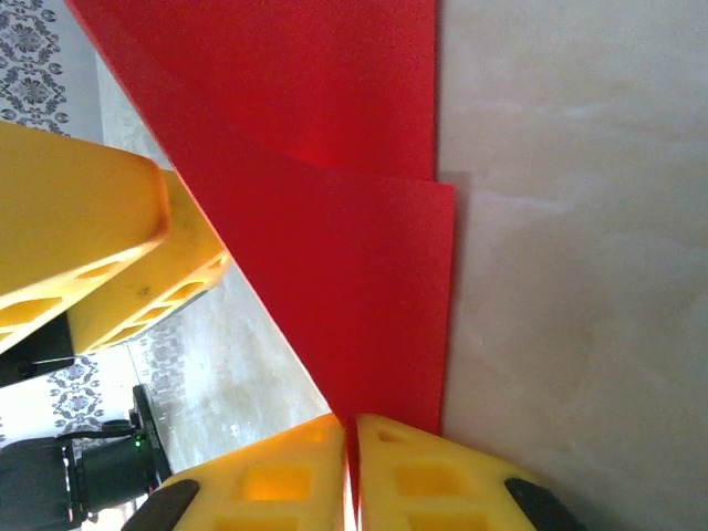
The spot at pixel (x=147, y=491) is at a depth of 43.4 centimetres.
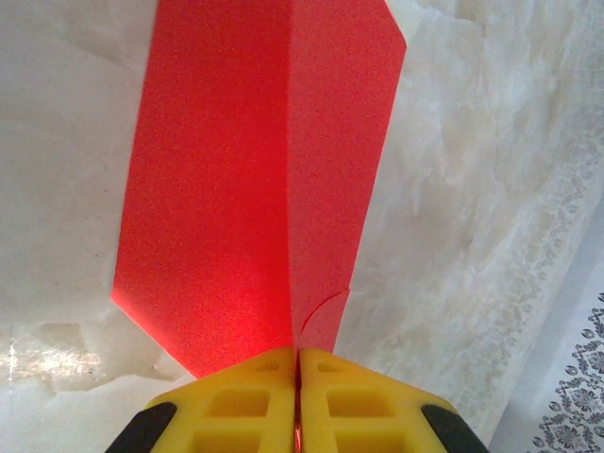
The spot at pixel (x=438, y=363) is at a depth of 28.1 centimetres.
